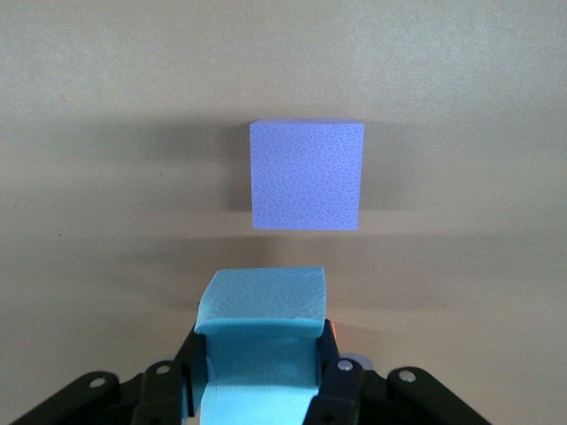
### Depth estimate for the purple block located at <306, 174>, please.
Around 184 mm.

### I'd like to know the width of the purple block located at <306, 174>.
Around 59 mm.

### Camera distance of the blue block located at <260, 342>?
Around 141 mm.

